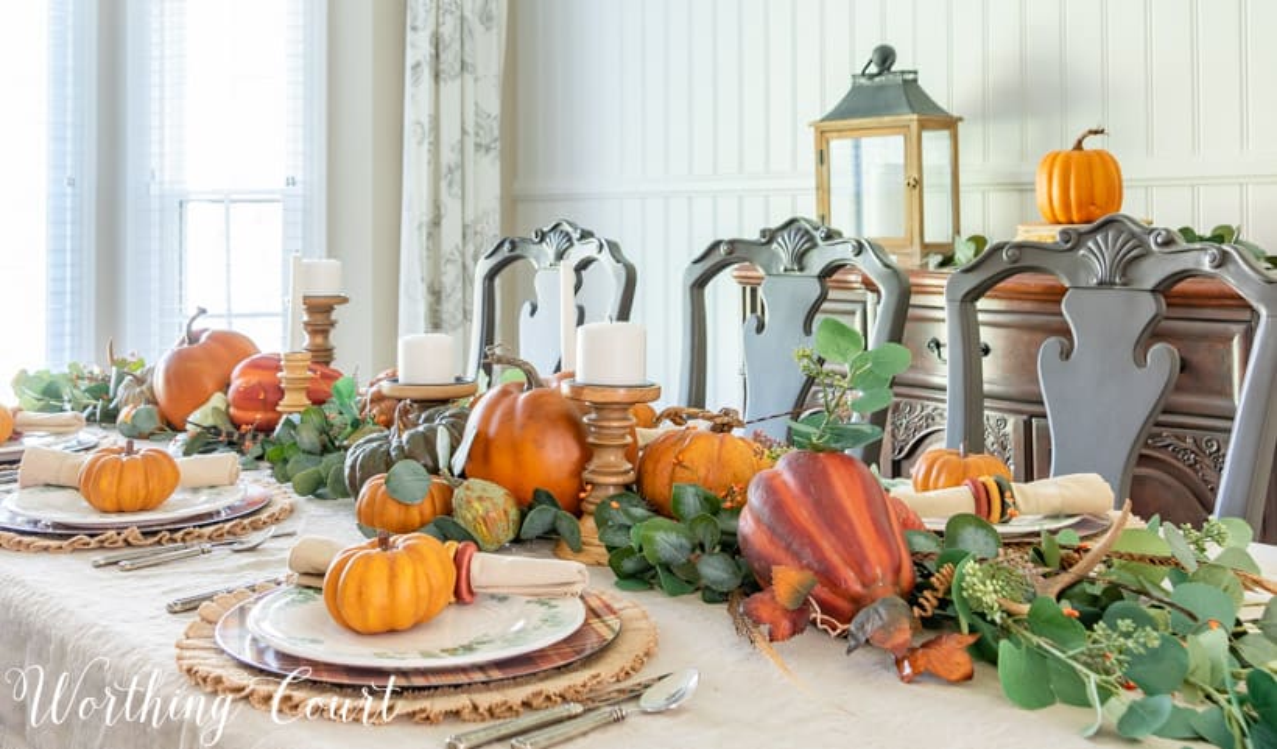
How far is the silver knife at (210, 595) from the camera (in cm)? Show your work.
Edges: (165, 609), (287, 578)
Actual size across the view ≈ 9.7 cm
Size in pixels = √((287 − 165)² + (609 − 578)²) = 126 px
Focal length ≈ 1240 px
Distance = focal length × actual size / size in pixels = 1240 × 9.7 / 126 = 95.5 cm
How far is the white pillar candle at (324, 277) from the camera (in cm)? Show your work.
Edges: (300, 277), (342, 277)
Actual size across the view ≈ 6.2 cm
Size in pixels = 342 − 300 = 42 px
Distance = focal length × actual size / size in pixels = 1240 × 6.2 / 42 = 183.0 cm
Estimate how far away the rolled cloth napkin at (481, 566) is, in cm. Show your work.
Edges: (287, 558), (587, 573)
Actual size across the view ≈ 21.6 cm
Size in pixels = √((587 − 287)² + (573 − 558)²) = 300 px
Distance = focal length × actual size / size in pixels = 1240 × 21.6 / 300 = 89.3 cm
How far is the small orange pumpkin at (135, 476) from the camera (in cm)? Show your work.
Edges: (78, 477), (181, 477)
Actual size across the view ≈ 10.5 cm
Size in pixels = 181 − 78 = 103 px
Distance = focal length × actual size / size in pixels = 1240 × 10.5 / 103 = 126.4 cm
